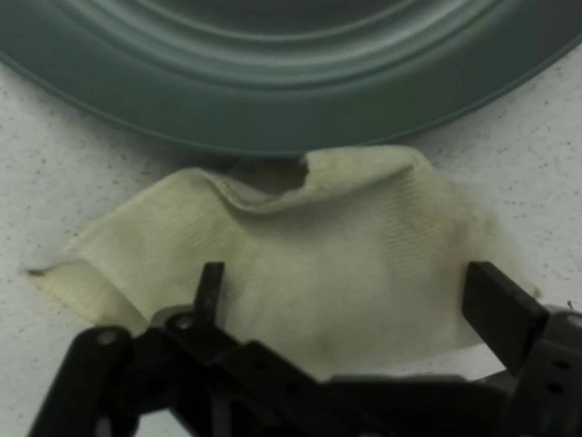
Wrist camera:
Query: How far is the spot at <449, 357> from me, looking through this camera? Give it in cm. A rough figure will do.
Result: 24 centimetres.
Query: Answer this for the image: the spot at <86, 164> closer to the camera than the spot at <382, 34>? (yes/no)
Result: No.
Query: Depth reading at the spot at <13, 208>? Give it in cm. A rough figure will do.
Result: Somewhere near 18 centimetres.
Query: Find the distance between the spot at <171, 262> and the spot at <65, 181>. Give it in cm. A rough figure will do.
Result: Looks like 6 centimetres.
